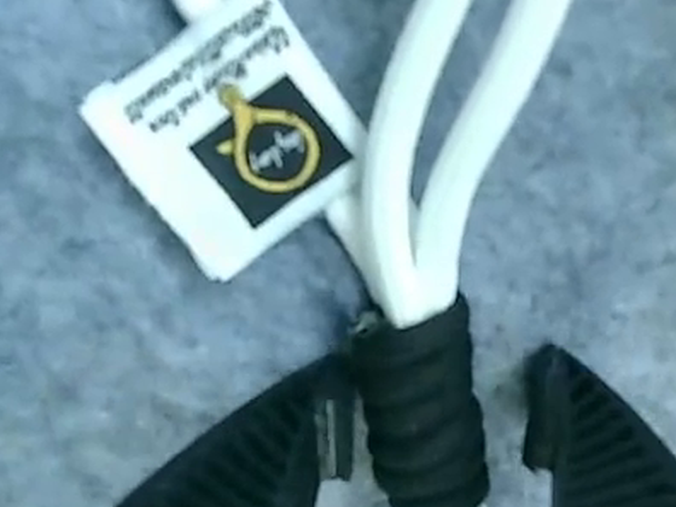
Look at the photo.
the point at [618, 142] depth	0.134 metres
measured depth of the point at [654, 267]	0.141 metres
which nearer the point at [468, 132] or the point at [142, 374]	the point at [468, 132]
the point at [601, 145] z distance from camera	0.134 metres
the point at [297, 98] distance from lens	0.119 metres
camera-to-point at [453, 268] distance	0.123 metres
